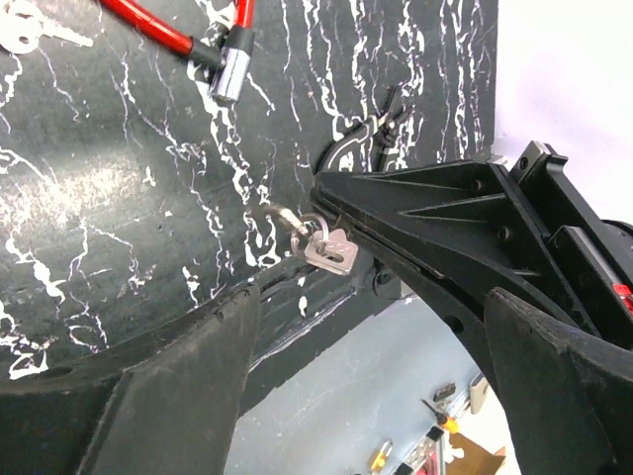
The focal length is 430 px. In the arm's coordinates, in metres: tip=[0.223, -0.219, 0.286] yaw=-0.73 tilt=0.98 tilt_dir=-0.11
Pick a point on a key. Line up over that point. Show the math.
Key: at (330, 254)
Spot straight below the gripper: (88, 179)
Gap right in the picture ≈ 0.003 m
Gap up in the picture ≈ 0.007 m (measured in the arm's xy plane; from this camera angle, the point appears below the landing spot)
Picture right, in the arm's axes = (cos(yaw), sin(yaw)) = (cos(-0.73), sin(-0.73)) = (0.745, -0.667)
Picture up, in the arm's axes = (-sin(yaw), cos(yaw)) = (0.667, 0.745)
Move = gap right × picture right + gap up × picture up = 0.003 × (0.745, -0.667) + 0.007 × (0.667, 0.745) = (0.007, 0.003) m
Goal = tip + move = (0.223, -0.219) + (0.007, 0.003) = (0.230, -0.216) m
Distance to move = √(0.007² + 0.003²) = 0.008 m
Lined up already (within 0.02 m)? 0.008 < 0.02, so yes
